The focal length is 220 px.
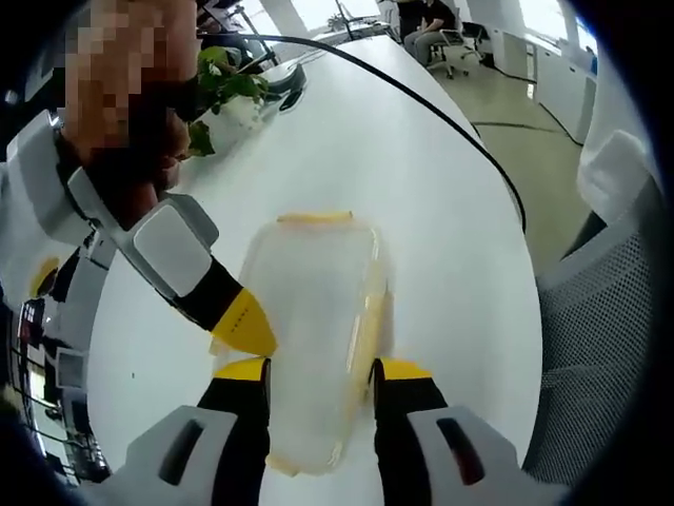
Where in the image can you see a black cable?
(425,104)

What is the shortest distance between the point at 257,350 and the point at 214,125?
531mm

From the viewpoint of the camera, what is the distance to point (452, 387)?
0.457 ft

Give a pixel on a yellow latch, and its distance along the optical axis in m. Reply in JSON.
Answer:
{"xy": [312, 217], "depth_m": 0.272}

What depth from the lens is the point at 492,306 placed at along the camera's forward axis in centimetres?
15.5

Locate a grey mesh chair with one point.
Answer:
(601, 348)

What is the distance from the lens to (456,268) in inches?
7.23

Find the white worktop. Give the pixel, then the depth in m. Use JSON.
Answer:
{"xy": [421, 191], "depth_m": 0.234}

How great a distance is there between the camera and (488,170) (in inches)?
8.40

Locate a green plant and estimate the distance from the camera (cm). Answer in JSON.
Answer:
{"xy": [228, 80], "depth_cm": 34.3}

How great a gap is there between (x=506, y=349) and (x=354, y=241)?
0.610 ft

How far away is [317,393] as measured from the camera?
17.7 centimetres

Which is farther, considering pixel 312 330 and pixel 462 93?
pixel 462 93

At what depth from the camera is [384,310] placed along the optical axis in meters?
0.193

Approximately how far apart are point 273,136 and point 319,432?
1.729 feet

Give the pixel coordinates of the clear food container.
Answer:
(316,337)

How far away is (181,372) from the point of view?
0.242 meters

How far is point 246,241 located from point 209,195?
0.746 feet

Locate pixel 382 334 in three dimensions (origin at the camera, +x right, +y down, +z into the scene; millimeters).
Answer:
(43, 69, 184)

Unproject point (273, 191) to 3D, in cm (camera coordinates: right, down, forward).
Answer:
(-9.4, -10.1, 33.3)

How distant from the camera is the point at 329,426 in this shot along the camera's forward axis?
15.8 centimetres

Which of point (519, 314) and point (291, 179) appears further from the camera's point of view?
point (291, 179)

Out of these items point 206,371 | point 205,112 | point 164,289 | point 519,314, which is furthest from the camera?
point 205,112
